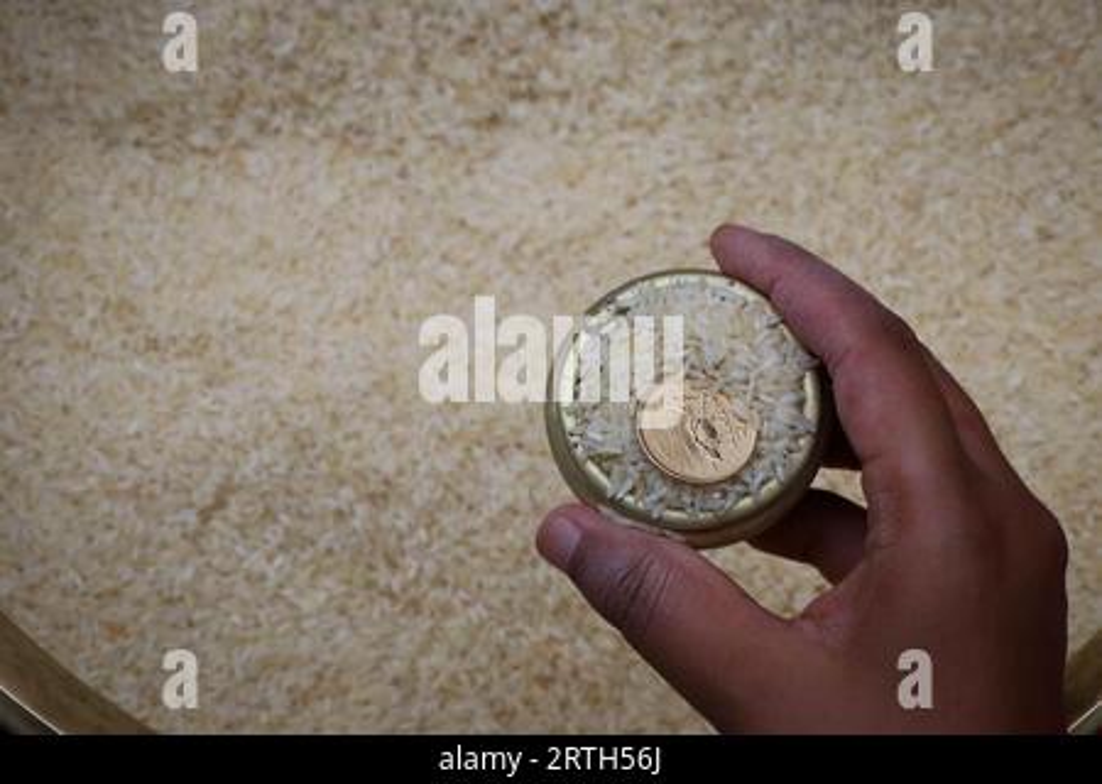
The small metal pot is roughly 5.5 cm across.
The gold coin has a width of 2.4 cm.
Looking through the camera, the small metal pot is about 33.6 cm away.
The real width of the pot filled with rice is roughly 5.6 cm.
